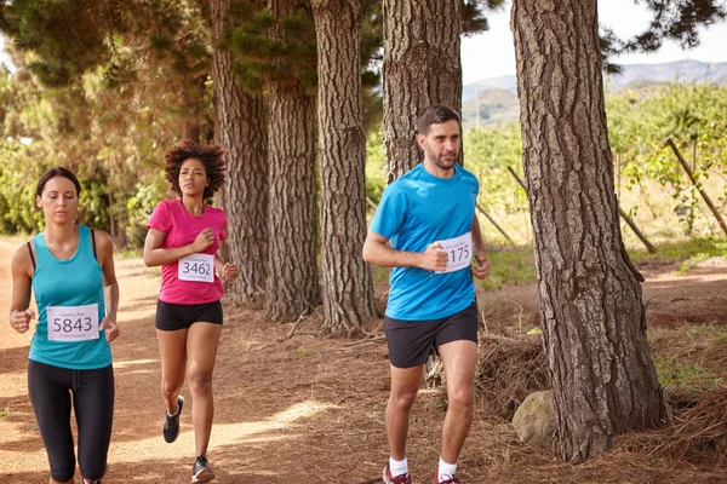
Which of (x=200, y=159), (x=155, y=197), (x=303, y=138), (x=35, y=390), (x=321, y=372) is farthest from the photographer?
(x=155, y=197)

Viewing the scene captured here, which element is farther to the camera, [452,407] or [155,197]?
[155,197]

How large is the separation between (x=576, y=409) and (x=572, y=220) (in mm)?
1055

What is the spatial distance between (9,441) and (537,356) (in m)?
3.92

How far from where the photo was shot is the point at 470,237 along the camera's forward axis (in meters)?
4.75

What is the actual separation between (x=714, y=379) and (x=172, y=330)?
11.8ft

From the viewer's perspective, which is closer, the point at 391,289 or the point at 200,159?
the point at 391,289

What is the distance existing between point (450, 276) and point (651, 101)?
31903mm

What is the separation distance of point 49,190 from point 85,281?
46 cm

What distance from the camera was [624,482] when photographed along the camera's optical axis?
183 inches

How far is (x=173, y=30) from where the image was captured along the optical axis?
14.2 m

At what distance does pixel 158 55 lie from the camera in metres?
13.4

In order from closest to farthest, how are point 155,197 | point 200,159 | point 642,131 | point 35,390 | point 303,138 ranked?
point 35,390 < point 200,159 < point 303,138 < point 155,197 < point 642,131

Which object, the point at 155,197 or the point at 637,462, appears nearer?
the point at 637,462

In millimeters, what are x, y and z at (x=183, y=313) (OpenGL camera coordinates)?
(-1074, -430, -5430)

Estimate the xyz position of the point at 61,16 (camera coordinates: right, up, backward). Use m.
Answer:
(-4.05, 3.02, -12.18)

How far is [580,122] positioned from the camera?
4980 millimetres

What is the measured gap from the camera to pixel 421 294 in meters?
4.69

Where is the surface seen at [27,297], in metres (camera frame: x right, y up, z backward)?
(-1.58, -0.26, -4.27)

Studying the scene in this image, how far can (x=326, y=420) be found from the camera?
6.98 metres

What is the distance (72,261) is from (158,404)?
3929mm

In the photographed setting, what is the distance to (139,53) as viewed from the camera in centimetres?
1468

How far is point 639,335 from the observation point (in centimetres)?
505
